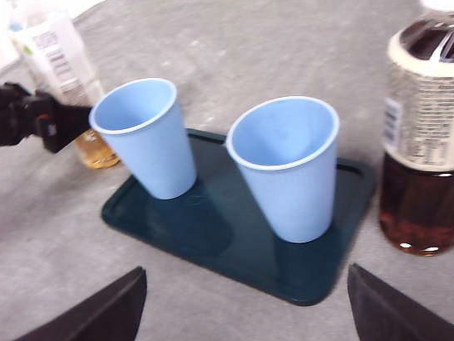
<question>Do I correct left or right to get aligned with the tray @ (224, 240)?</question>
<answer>left</answer>
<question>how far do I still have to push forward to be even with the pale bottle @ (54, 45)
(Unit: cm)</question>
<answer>27</answer>
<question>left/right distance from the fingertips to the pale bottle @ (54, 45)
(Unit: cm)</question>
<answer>left 18</answer>
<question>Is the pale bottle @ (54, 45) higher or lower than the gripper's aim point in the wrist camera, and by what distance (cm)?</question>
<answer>up 7</answer>
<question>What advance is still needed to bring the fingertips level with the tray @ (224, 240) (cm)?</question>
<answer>20</answer>
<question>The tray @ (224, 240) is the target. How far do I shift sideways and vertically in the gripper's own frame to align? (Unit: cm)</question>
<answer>left 2 / down 10</answer>
